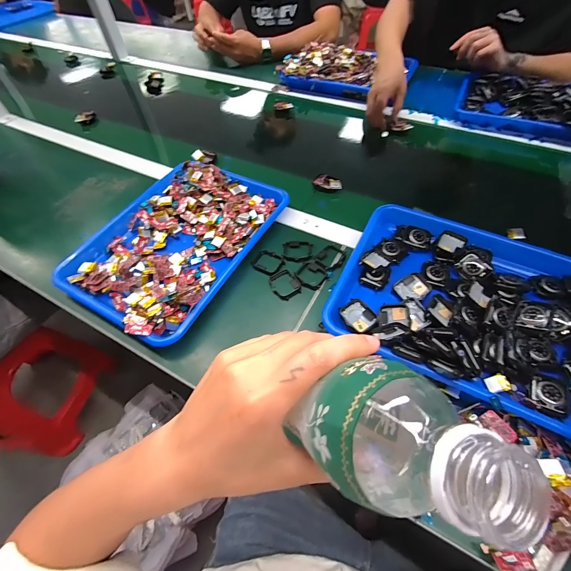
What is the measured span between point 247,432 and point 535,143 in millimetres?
751

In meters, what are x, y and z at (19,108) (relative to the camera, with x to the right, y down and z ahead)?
(-1.466, -0.975, 1.653)

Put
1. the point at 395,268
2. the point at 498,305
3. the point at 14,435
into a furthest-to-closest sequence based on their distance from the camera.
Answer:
1. the point at 14,435
2. the point at 395,268
3. the point at 498,305

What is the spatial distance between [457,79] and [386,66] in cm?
22.6

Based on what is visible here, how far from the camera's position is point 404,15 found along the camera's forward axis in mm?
682

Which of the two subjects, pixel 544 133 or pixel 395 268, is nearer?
pixel 395 268

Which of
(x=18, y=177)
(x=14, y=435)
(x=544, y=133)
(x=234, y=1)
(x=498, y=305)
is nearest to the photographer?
(x=498, y=305)

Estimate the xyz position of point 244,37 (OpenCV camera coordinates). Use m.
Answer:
(-0.118, -0.712, 0.861)

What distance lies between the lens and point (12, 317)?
742 millimetres

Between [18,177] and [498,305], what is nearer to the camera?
[498,305]

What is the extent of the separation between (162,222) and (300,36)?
0.76 metres

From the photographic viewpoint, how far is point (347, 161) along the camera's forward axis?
4.128 feet

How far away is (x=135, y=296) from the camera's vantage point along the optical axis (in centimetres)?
42.5

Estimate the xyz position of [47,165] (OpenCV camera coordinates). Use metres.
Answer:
(-0.683, -0.344, 0.862)

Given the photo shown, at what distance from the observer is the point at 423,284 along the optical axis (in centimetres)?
40.3

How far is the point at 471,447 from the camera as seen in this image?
94 millimetres

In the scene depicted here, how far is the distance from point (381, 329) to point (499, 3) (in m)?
0.95

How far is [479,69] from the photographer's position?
715 millimetres

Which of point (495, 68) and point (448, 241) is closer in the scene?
point (448, 241)

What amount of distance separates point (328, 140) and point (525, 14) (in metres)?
0.67

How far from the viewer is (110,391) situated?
1.14m

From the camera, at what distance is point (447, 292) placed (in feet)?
1.31

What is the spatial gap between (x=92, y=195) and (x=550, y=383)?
83.9 centimetres
